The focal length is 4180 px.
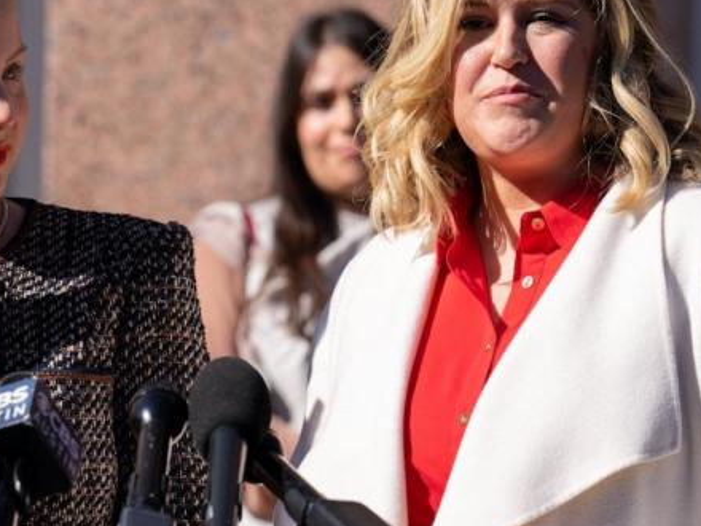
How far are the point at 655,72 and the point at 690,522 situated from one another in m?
0.85

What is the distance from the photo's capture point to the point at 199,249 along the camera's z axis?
375 inches

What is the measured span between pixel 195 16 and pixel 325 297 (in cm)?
176

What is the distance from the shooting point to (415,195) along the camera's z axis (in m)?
6.38

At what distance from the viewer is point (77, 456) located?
4.53m

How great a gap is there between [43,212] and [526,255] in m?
0.75

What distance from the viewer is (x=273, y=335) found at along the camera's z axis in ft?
30.5

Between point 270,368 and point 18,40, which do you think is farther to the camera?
point 270,368

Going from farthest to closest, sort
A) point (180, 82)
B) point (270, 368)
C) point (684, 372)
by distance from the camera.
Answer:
point (180, 82), point (270, 368), point (684, 372)

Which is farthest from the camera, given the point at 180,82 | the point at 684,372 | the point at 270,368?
the point at 180,82

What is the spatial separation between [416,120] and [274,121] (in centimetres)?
360

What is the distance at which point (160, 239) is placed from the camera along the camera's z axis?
6238 mm

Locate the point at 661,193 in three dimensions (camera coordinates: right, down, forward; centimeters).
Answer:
(43, -10, 582)

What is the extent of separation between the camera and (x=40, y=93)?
455 inches

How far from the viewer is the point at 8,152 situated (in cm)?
601

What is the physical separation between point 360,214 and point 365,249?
10.5 ft

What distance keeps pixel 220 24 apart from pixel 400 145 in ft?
14.9

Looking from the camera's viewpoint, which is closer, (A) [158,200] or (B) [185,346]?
(B) [185,346]

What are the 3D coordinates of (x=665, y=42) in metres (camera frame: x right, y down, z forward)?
(0.47, -0.33, 6.22)

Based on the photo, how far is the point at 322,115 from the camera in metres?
9.78

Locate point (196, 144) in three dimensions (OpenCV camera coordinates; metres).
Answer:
(-0.40, -0.31, 10.78)

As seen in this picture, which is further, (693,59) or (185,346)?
(693,59)

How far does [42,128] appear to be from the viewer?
11125mm
